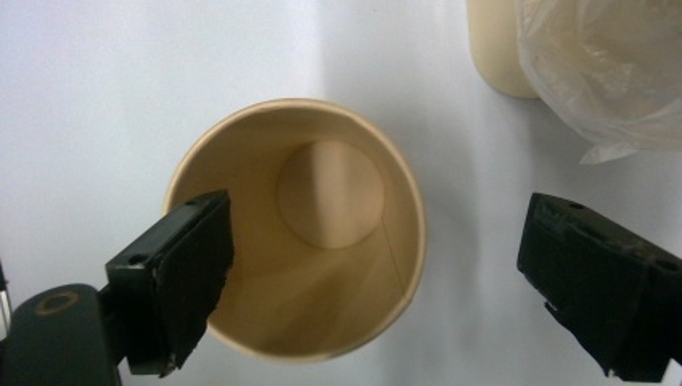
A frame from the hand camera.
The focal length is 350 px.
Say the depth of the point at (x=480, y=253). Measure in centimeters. 16.9
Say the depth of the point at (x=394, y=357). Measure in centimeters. 18.3
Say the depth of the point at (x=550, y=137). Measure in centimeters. 15.8
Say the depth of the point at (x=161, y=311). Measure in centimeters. 6.2
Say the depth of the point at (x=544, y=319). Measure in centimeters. 17.0
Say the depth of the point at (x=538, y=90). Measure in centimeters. 9.9
